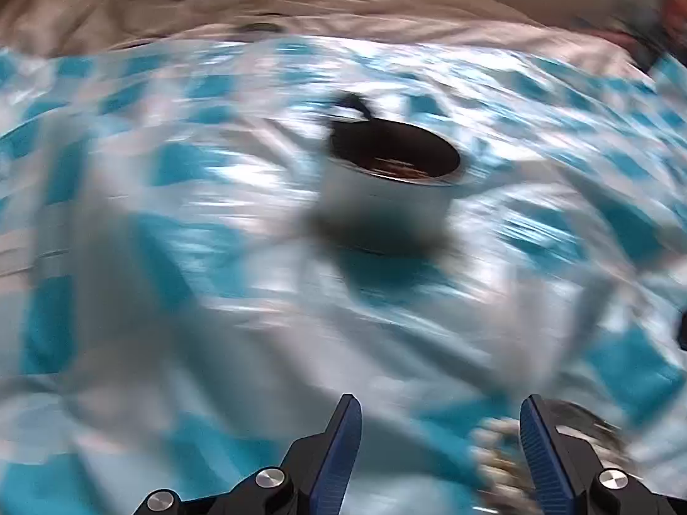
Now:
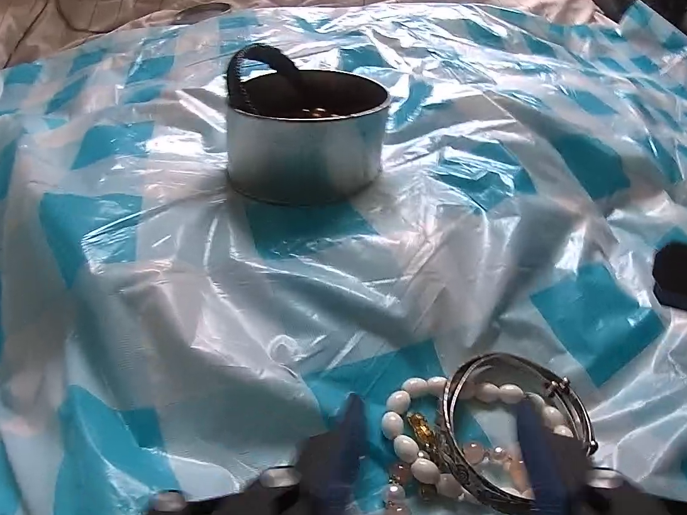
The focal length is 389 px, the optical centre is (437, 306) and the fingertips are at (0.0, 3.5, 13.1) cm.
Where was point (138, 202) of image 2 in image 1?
[232, 235]
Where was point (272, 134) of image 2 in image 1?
[366, 188]
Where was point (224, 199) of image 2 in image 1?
[316, 241]
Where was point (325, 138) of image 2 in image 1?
[414, 198]
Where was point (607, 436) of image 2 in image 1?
[644, 472]
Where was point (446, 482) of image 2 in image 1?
[525, 506]
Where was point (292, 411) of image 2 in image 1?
[403, 447]
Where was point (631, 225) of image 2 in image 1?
[662, 289]
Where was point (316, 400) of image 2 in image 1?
[423, 436]
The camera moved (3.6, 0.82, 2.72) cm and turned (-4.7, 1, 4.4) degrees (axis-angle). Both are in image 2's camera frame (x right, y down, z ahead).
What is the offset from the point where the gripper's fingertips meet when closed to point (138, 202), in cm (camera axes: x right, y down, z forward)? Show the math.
Match in image 1: (232, 235)
Lens distortion: too large to triangulate
Estimated depth: about 13.8 cm
Right of the camera: about -14.1 cm
Down from the camera: about -4.9 cm
Offset = (right, down, depth) - fingertips = (-14.1, -4.9, 13.8) - (0.0, 3.5, 13.1) = (-14.1, -8.4, 0.7) cm
Would closing now pinch that exact spot? no
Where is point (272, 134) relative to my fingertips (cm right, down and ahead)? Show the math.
Match in image 1: (366, 188)
Lens distortion: too large to triangulate
Estimated depth: about 16.3 cm
Right of the camera: about -8.0 cm
Down from the camera: about -8.4 cm
Offset = (right, down, depth) - fingertips = (-8.0, -8.4, 16.3) - (0.0, 3.5, 13.1) = (-8.0, -11.9, 3.2) cm
Would closing now pinch that exact spot? no
